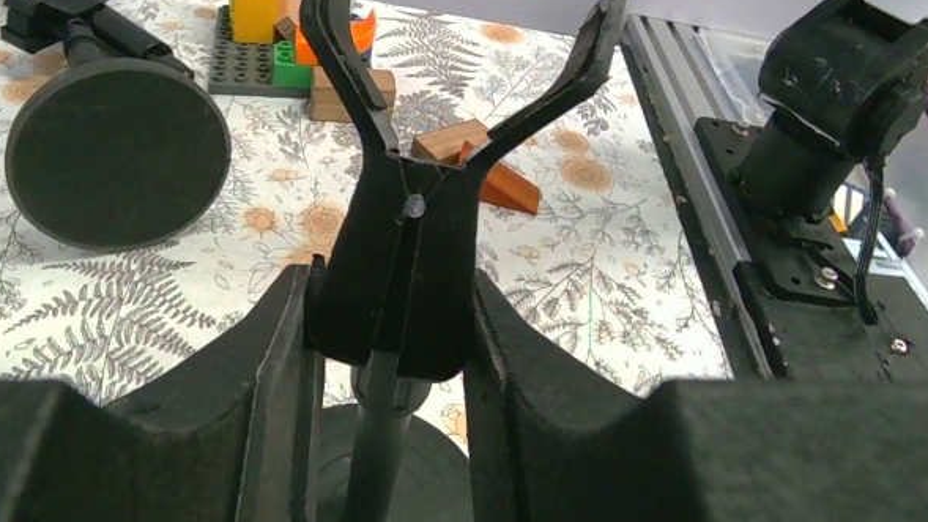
Would the gripper still be short of the round-based black holder near (117, 153) after advancing 400 mm in the direction it points?
=> no
From the wrist camera view, how far is the orange block near (512, 193) from the fingertips? Measure in millimeters. Number only.
=> 317
L/R offset to the round-based black holder near (117, 153) from the tips? Measure in millimeters.
=> left 143
